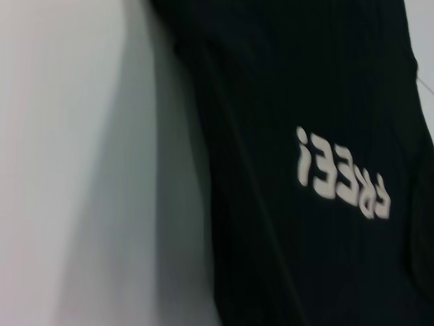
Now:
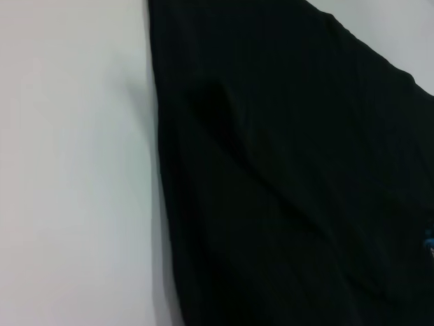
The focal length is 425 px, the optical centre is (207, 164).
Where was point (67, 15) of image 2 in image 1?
out of view
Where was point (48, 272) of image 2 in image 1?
[34, 66]
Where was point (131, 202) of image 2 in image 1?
[106, 24]
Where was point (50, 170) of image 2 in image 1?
out of view
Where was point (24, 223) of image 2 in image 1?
[12, 20]
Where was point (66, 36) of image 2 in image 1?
out of view
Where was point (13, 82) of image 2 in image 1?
out of view
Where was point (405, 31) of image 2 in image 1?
out of view
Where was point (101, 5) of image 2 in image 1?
out of view
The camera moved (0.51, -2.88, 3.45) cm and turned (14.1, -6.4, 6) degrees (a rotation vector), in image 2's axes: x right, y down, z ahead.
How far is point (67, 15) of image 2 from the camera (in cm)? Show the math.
Same point in image 1: out of view, so can't triangulate
Depth ≈ 23.1 cm
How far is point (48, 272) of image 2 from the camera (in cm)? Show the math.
Same point in image 1: (34, 66)
Lens distortion: small
With the camera's turn undone = (34, 66) rotated by (-14.1, 6.4, -6) degrees = (87, 189)
Shift in y = 189 − 272 = -83 px
Pixels from centre = 189 − 164 = 25 px
Depth = (focal length × move down − pixels from centre × move ahead) / shift = (425 × (-2.88) − 25 × 3.45) / (-83) = (-1224 − 86.25) / (-83) = -1310.25 / (-83) = 15.8 cm
